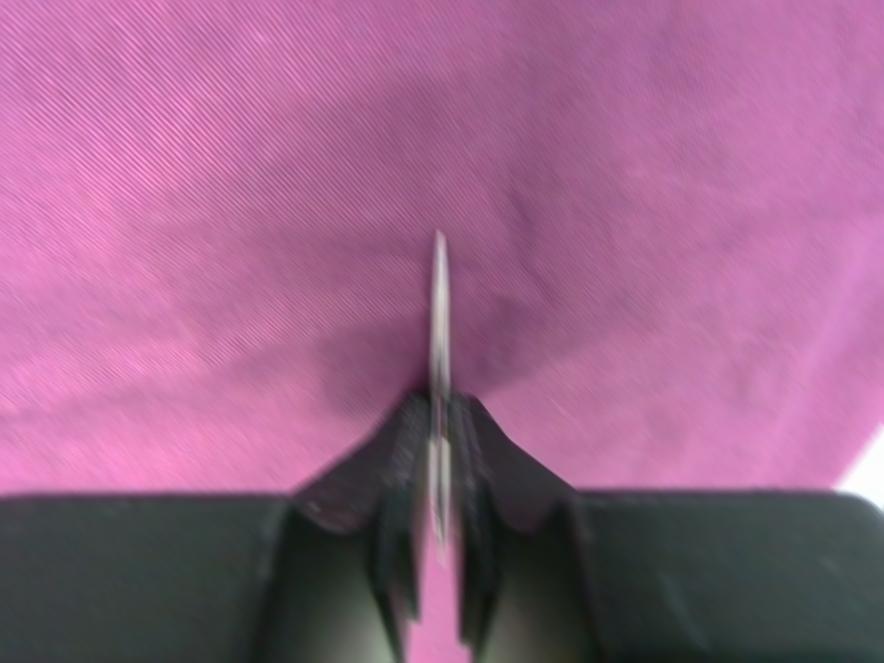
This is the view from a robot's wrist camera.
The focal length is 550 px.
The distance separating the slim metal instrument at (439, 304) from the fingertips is 1.3 inches.
